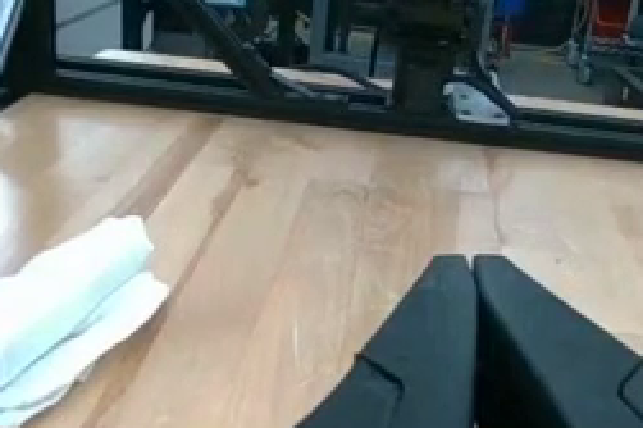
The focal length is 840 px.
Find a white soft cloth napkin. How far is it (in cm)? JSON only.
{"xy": [1, 357], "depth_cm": 33.9}
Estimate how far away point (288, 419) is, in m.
0.355
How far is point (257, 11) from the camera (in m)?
2.523
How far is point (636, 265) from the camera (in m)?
0.530
